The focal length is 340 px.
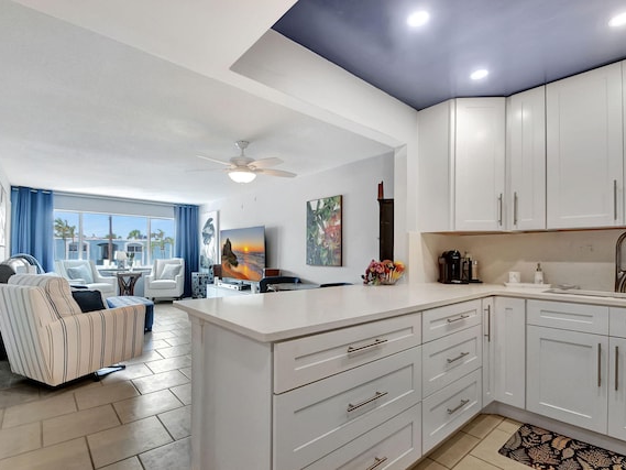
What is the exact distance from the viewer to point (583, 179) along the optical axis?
215 centimetres

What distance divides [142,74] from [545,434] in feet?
11.4

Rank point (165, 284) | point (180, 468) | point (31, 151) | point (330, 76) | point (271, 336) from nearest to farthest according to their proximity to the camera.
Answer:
point (271, 336) → point (180, 468) → point (330, 76) → point (31, 151) → point (165, 284)

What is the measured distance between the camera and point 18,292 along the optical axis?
2.69 m

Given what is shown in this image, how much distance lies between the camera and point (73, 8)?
132 cm

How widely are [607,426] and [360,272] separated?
264cm

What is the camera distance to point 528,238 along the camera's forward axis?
8.68ft

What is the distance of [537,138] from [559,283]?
110cm

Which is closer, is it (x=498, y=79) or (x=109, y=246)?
(x=498, y=79)

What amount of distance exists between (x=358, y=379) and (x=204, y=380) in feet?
2.25

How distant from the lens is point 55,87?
2.54 meters

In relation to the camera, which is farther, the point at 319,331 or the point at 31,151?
the point at 31,151

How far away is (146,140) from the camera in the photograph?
369 centimetres

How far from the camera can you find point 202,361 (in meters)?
1.52

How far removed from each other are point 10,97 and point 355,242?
3.45 meters

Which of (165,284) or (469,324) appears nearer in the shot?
(469,324)

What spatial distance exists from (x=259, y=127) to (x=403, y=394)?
2.64 metres

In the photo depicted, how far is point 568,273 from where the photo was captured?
2417mm

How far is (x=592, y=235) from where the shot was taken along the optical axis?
2312 millimetres

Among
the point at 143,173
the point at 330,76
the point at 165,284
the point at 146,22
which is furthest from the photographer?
the point at 165,284

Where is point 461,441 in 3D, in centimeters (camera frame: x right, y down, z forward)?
(88, 122, 195)

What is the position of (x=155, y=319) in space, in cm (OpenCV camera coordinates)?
(-256, 139, 562)

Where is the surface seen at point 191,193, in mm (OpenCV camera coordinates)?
(-2428, -843, 6893)
